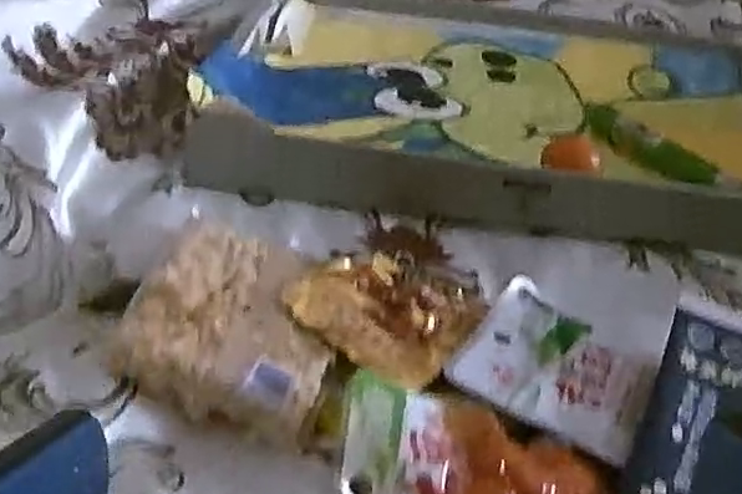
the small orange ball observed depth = 0.464 metres.
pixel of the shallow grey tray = (518, 193)
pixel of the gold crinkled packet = (387, 311)
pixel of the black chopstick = Black chopstick not found.
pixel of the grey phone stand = Not found.
